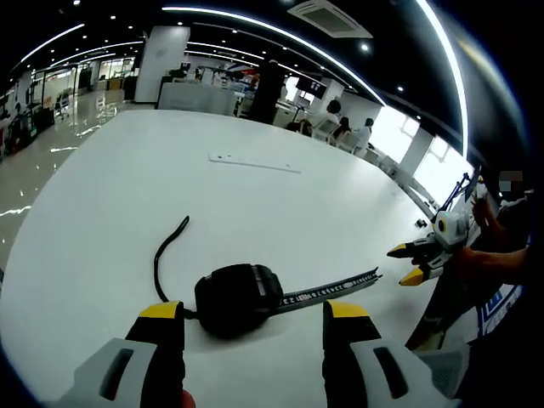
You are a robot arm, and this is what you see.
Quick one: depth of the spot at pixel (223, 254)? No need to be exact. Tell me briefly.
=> The range from the camera to the spot at pixel (223, 254) is 26 cm.
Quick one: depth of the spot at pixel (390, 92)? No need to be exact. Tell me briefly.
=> The range from the camera to the spot at pixel (390, 92) is 328 cm.
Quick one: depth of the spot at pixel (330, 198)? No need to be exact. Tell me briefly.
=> The range from the camera to the spot at pixel (330, 198) is 53 cm.
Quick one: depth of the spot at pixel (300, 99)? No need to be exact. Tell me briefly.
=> The range from the camera to the spot at pixel (300, 99) is 359 cm.
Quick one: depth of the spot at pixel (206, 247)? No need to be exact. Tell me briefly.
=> The range from the camera to the spot at pixel (206, 247) is 26 cm.
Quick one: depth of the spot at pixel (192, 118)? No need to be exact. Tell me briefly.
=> The range from the camera to the spot at pixel (192, 118) is 75 cm.
